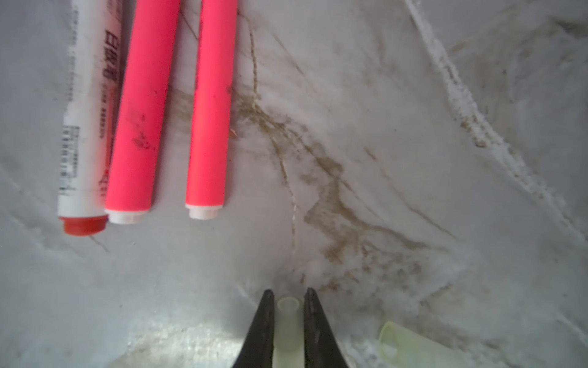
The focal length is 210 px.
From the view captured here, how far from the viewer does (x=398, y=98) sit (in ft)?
0.33

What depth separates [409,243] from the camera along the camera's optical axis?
10.0cm

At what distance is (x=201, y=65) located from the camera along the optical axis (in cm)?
8.5

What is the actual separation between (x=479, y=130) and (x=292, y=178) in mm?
94

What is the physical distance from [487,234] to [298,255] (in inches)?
3.67

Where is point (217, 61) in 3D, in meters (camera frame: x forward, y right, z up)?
(0.085, -0.030, 0.047)

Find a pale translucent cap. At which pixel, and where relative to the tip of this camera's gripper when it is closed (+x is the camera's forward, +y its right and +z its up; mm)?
[287,328], offset (4, 0, -14)

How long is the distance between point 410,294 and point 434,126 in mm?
77

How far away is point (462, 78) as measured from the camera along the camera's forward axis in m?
0.10

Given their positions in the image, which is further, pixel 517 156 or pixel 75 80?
pixel 517 156

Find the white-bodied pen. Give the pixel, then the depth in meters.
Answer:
[85,127], 0.082 meters

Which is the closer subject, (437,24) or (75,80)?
(75,80)

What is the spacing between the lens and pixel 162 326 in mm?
97

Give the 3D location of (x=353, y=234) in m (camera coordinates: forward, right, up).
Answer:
(0.099, 0.031, -0.024)

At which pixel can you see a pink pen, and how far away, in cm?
[139, 111], 8.4 cm

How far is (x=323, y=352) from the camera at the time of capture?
6.1 centimetres

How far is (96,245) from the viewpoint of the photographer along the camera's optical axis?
9.6cm

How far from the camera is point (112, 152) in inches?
3.52

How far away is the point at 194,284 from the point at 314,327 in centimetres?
6.0
